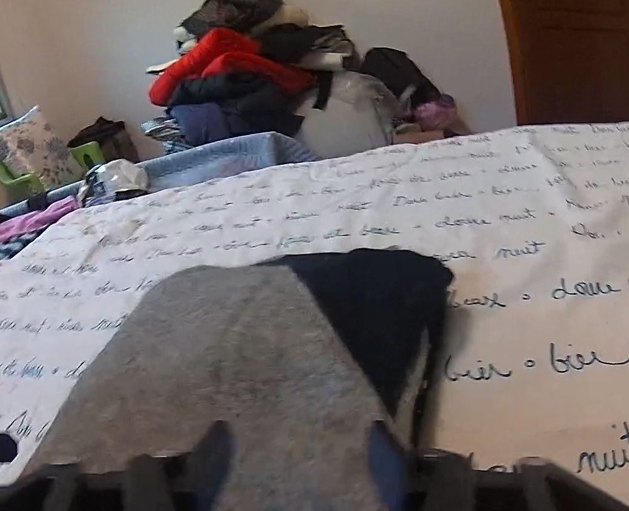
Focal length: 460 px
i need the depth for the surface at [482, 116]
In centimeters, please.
around 226.7 centimeters

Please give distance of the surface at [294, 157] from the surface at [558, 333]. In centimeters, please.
around 89.0 centimeters

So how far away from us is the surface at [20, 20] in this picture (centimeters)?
around 224.3 centimeters

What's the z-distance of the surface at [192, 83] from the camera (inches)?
around 70.8 inches

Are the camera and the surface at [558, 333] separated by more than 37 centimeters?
no

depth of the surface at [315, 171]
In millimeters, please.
around 657 millimeters

